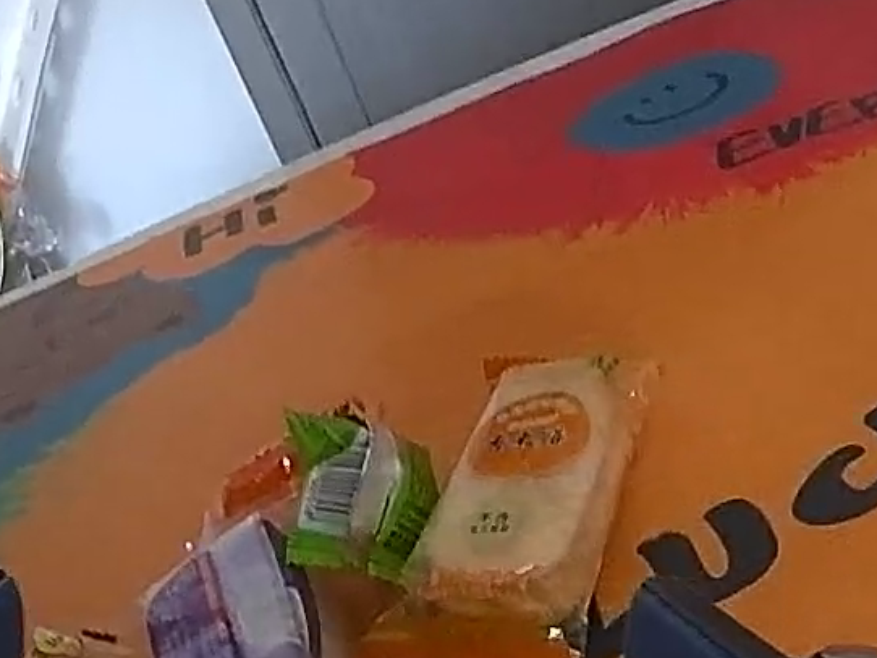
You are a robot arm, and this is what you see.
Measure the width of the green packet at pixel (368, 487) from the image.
About 3.3 centimetres.

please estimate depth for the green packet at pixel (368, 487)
About 28.3 centimetres.

